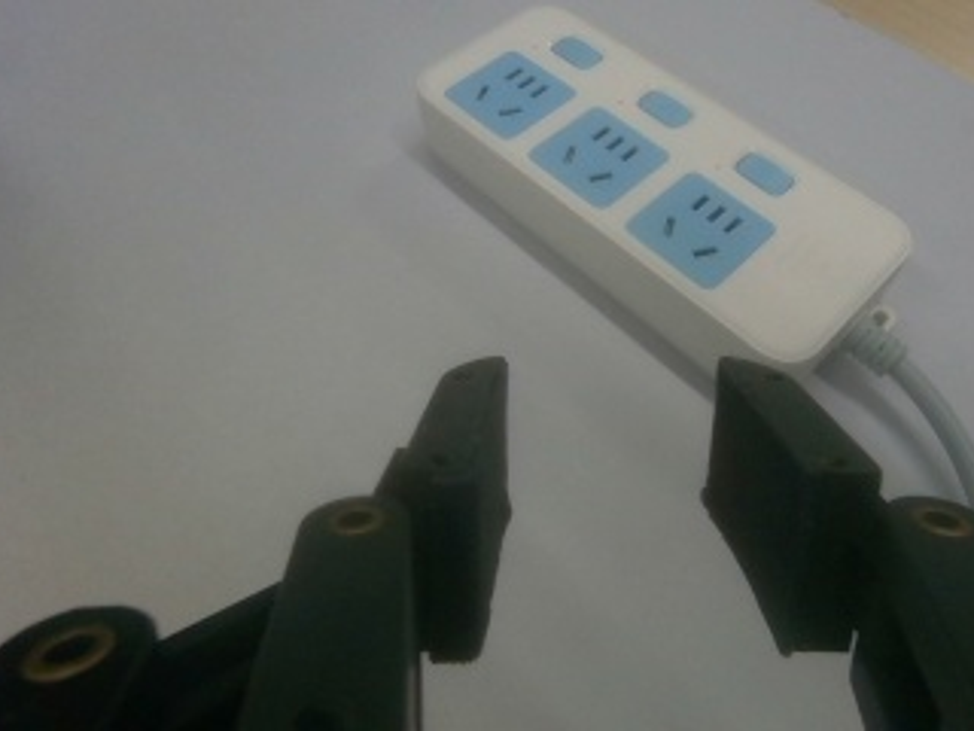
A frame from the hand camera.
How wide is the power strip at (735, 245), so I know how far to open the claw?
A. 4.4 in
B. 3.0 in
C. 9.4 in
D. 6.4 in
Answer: B. 3.0 in
